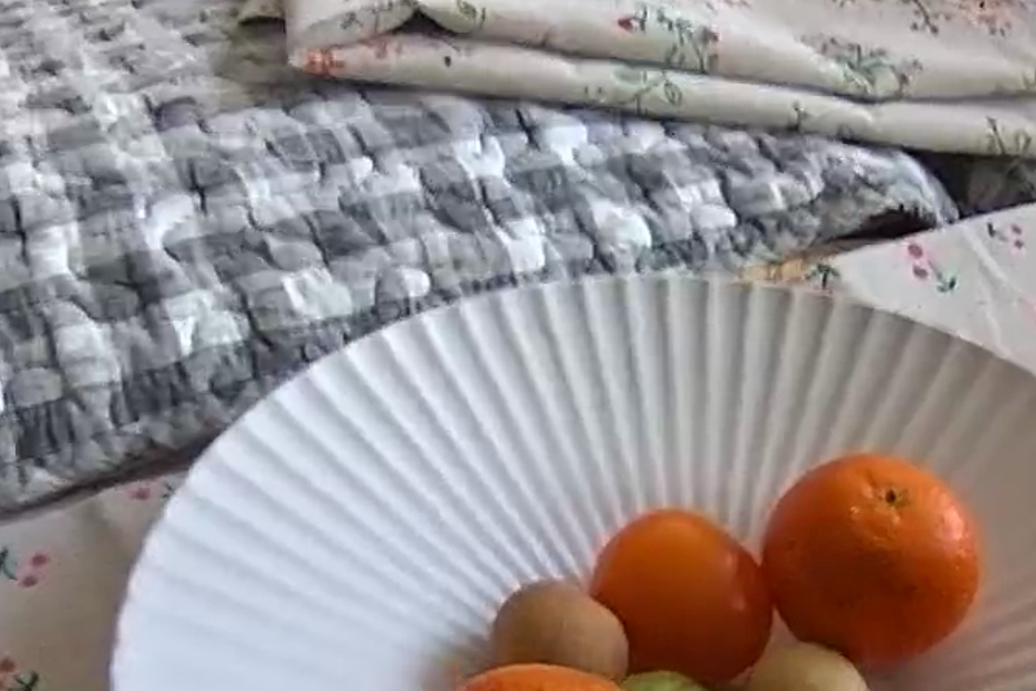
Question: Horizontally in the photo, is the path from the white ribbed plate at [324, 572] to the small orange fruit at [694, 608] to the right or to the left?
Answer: right

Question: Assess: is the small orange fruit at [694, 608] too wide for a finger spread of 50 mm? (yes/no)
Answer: no

